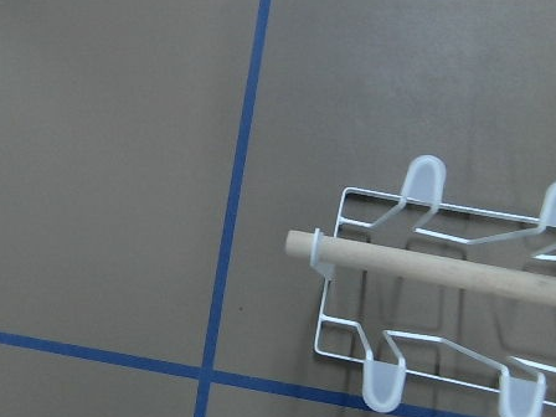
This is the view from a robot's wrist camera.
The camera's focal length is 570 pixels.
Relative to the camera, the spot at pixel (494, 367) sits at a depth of 42.4 cm.
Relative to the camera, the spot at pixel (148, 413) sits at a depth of 45.8 cm.
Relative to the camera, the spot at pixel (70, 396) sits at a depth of 47.1 cm.
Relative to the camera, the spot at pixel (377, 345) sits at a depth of 43.9 cm.
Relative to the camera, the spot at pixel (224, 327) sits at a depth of 46.2 cm.
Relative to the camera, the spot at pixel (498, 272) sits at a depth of 27.5 cm.
